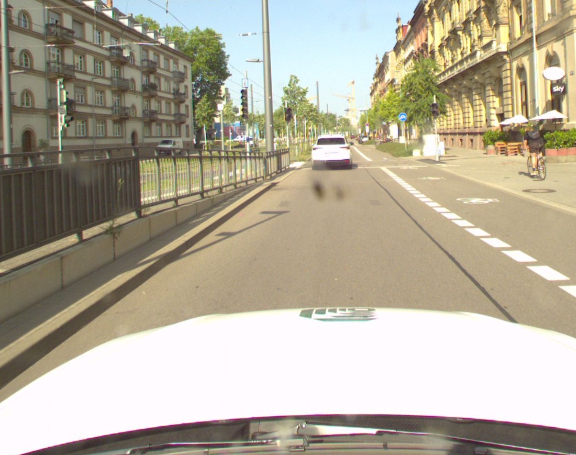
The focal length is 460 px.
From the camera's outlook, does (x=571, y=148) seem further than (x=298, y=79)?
No

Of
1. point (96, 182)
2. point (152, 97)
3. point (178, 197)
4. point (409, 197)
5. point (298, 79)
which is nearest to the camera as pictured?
point (96, 182)

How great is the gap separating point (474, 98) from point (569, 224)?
29435 mm

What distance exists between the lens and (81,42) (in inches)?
1766

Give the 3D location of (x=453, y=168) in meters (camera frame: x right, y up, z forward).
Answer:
(6.88, 2.39, 18.57)

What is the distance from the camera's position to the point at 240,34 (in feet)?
59.3

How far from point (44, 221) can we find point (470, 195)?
8.92 m

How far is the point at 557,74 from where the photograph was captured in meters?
19.1

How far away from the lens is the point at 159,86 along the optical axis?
6376 cm

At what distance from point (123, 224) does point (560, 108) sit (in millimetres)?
21729

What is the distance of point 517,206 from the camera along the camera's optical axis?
29.7 feet

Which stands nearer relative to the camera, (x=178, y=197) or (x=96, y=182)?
(x=96, y=182)

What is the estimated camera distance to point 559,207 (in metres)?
8.80

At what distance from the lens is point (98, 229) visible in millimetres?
5725

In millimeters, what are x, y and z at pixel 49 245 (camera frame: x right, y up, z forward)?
(-2333, -134, 4967)

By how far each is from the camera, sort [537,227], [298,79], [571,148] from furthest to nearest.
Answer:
[298,79]
[571,148]
[537,227]

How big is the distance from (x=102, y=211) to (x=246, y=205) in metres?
4.77

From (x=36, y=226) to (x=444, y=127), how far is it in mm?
46090

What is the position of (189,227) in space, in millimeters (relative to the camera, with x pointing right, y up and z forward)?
(-1497, 48, 7508)

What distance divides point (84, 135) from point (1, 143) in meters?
11.4

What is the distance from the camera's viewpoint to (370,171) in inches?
739

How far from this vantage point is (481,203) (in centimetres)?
951

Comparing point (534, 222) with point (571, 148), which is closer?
point (534, 222)
